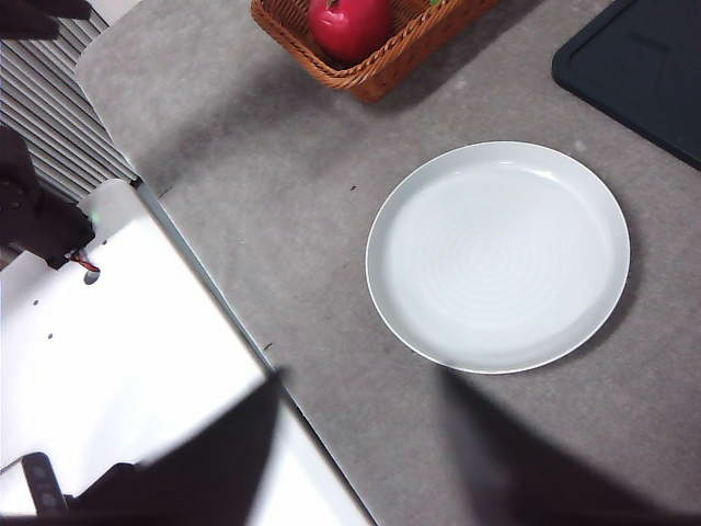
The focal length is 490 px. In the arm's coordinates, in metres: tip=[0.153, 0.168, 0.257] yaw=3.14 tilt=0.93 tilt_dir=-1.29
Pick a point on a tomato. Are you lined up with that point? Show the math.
Tomato: at (348, 27)
Going straight down, the gripper lands at: (484, 476)
Offset right in the image ~ -0.068 m
Offset up in the image ~ 0.361 m
Image right, in the arm's axes = (cos(yaw), sin(yaw)) = (cos(3.14), sin(3.14)) = (-1.000, 0.002)
Image up, in the arm's axes = (-sin(yaw), cos(yaw)) = (-0.002, -1.000)
Move = offset right * image right + offset up * image up = -0.068 * (-1.000, 0.002) + 0.361 * (-0.002, -1.000) = (0.067, -0.361) m
Target = tip + move = (0.153, 0.168) + (0.067, -0.361) = (0.220, -0.193) m
Distance to move = sqrt(0.067**2 + (-0.361)**2) = 0.367 m
Lined up (within 0.02 m)? 0.367 >= 0.02, so no
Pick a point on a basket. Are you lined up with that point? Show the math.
Basket: at (422, 26)
Going straight down, the gripper lands at: (484, 476)
Offset right in the image ~ -0.003 m
Offset up in the image ~ 0.335 m
Image right, in the arm's axes = (cos(yaw), sin(yaw)) = (cos(3.14), sin(3.14)) = (-1.000, 0.002)
Image up, in the arm's axes = (-sin(yaw), cos(yaw)) = (-0.002, -1.000)
Move = offset right * image right + offset up * image up = -0.003 * (-1.000, 0.002) + 0.335 * (-0.002, -1.000) = (0.002, -0.335) m
Target = tip + move = (0.153, 0.168) + (0.002, -0.335) = (0.155, -0.167) m
Distance to move = sqrt(0.002**2 + (-0.335)**2) = 0.335 m
Lined up (within 0.02 m)? 0.335 >= 0.02, so no
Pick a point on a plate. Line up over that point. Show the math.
Plate: at (497, 254)
Going straight down, the gripper lands at: (484, 476)
Offset right in the image ~ 0.029 m
Offset up in the image ~ 0.152 m
Image right, in the arm's axes = (cos(yaw), sin(yaw)) = (cos(3.14), sin(3.14)) = (-1.000, 0.002)
Image up, in the arm's axes = (-sin(yaw), cos(yaw)) = (-0.002, -1.000)
Move = offset right * image right + offset up * image up = 0.029 * (-1.000, 0.002) + 0.152 * (-0.002, -1.000) = (-0.029, -0.152) m
Target = tip + move = (0.153, 0.168) + (-0.029, -0.152) = (0.124, 0.016) m
Distance to move = sqrt((-0.029)**2 + (-0.152)**2) = 0.155 m
Lined up to begin with (within 0.02 m)? 0.155 >= 0.02, so no
